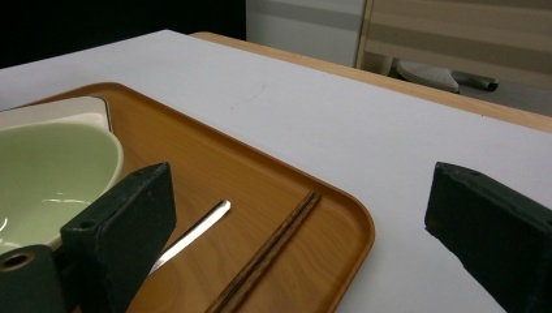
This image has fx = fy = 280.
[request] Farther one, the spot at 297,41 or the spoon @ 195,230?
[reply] the spot at 297,41
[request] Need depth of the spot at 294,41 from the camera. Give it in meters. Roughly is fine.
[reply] ~1.55 meters
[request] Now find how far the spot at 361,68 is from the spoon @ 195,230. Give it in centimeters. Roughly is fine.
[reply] ~144 centimeters
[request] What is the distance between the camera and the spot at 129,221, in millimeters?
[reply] ~67 millimeters
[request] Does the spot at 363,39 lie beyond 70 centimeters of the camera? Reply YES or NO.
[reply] YES
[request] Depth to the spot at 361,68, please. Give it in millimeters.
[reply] ~1452 millimeters
